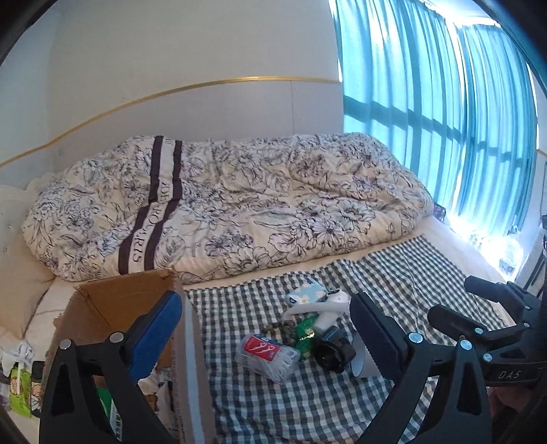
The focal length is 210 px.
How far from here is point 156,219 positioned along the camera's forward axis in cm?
61.5

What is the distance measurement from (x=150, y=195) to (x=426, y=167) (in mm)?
2130

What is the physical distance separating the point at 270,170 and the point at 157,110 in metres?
0.803

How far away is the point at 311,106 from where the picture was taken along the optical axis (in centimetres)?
105.9

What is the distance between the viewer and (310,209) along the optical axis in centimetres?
59.8

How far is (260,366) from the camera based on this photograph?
266 millimetres

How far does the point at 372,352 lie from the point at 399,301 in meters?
0.391

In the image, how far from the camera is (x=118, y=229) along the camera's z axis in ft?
1.814

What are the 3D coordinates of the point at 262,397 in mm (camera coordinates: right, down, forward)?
(-5, 246, 249)

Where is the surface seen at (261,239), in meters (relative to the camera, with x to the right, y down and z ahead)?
(-0.008, 0.013, 0.511)

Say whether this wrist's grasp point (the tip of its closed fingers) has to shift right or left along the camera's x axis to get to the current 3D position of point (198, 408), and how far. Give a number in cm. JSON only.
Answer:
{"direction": "left", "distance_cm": 7.4}

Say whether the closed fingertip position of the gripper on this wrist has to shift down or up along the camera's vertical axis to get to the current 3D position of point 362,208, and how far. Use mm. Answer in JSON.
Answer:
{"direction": "up", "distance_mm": 110}

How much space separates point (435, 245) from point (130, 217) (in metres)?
0.998

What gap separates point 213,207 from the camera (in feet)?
2.282

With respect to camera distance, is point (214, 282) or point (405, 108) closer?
point (214, 282)

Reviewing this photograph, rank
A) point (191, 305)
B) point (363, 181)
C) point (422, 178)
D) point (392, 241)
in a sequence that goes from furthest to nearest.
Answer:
point (422, 178)
point (363, 181)
point (392, 241)
point (191, 305)

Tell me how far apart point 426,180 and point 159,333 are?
88.15 inches

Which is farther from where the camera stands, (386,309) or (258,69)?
(258,69)

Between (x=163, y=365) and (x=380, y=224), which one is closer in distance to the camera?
(x=163, y=365)

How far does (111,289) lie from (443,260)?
79.1 centimetres

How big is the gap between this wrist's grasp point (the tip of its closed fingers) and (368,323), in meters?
0.067

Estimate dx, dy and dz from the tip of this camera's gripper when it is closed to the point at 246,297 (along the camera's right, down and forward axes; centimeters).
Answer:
(-4.0, 10.1, 31.0)

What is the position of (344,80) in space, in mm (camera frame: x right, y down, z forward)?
(522, -1011, 1033)

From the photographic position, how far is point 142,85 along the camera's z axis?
0.828 meters

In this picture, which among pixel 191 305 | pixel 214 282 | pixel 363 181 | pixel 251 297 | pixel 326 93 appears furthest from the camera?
pixel 326 93

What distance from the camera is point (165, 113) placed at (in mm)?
947

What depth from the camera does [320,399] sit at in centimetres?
24.0
